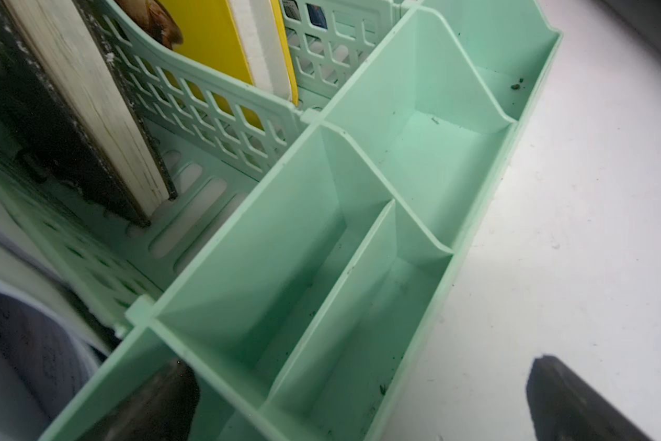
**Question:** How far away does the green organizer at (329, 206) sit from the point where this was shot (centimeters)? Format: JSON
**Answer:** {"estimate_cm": 16.0}

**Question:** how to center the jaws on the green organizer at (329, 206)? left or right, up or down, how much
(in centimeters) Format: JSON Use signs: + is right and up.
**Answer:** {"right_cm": -1.5, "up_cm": 0.4}

